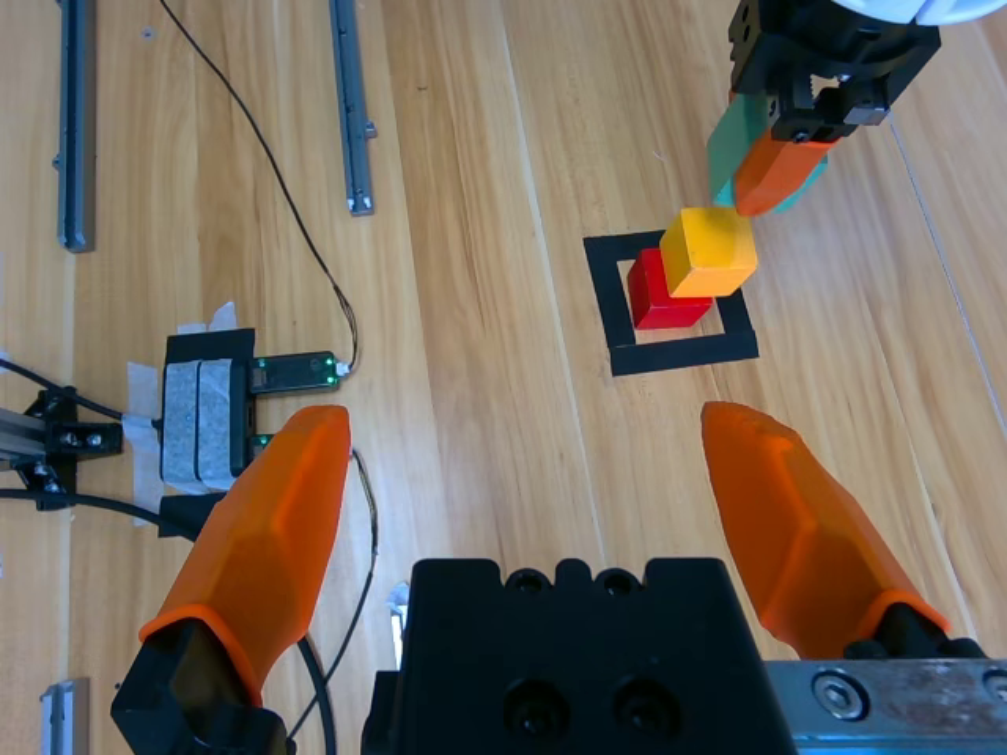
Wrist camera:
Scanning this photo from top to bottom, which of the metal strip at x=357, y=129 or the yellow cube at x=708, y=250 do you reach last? the yellow cube
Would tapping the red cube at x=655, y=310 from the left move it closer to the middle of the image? no
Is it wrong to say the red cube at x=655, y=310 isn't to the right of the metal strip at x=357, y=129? yes
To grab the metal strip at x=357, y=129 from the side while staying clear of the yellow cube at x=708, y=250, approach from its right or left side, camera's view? left
